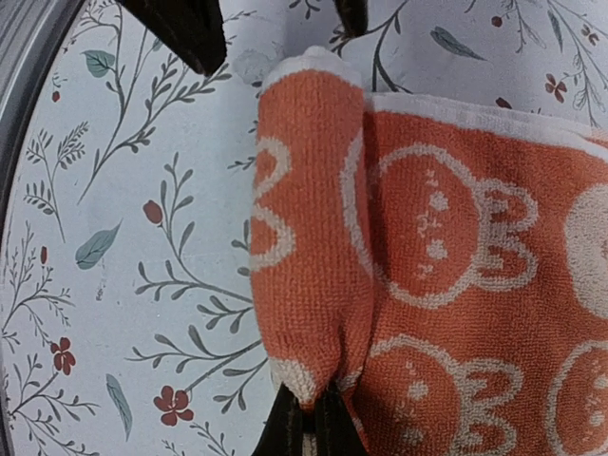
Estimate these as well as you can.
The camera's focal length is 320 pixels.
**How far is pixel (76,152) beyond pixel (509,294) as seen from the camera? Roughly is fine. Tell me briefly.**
36 mm farther.

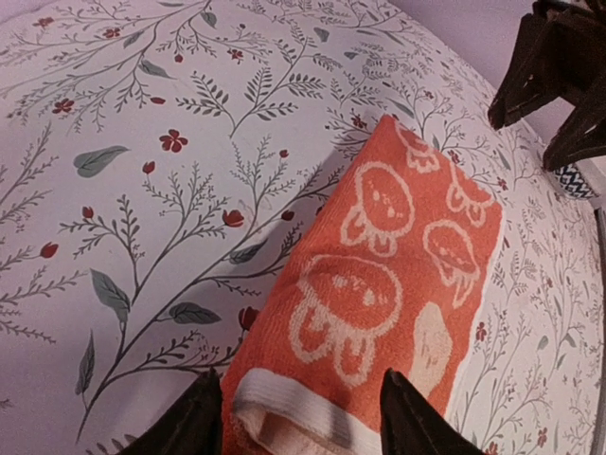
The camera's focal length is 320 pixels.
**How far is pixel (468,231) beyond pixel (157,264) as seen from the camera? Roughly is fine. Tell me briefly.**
65 mm farther.

